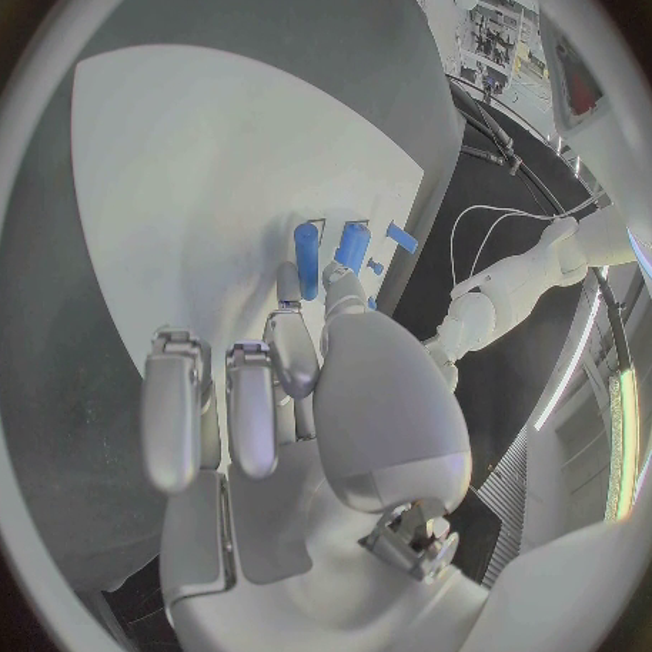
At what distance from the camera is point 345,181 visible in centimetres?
13.9

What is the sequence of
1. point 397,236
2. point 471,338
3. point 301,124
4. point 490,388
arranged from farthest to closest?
point 490,388 > point 471,338 > point 397,236 > point 301,124

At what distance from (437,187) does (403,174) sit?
0.956 ft

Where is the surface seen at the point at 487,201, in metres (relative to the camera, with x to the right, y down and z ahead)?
(0.548, -0.337, 0.465)

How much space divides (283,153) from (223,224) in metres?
0.046

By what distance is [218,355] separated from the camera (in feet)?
0.410

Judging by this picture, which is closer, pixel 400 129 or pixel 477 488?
pixel 400 129

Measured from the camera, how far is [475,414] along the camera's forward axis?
78.5 cm

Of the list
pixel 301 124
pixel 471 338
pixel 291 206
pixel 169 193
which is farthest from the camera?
pixel 471 338

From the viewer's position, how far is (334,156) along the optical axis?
4.60 inches

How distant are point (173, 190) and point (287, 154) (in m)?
0.063

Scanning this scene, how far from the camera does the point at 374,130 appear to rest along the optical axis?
13.1 cm

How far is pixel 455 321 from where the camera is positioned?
0.315m

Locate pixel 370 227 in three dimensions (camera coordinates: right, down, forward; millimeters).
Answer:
(50, -89, 203)

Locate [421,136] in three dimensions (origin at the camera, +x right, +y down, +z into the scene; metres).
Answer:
(0.133, -0.210, 0.197)

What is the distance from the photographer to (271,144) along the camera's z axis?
0.082 meters

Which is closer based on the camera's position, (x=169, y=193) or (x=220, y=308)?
(x=169, y=193)

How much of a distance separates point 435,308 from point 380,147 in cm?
65.8

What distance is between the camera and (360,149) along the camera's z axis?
131 mm

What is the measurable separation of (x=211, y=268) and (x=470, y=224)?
2.472 feet

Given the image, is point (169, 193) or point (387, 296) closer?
point (169, 193)

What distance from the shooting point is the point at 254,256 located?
0.111 metres

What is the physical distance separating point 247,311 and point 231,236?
47mm
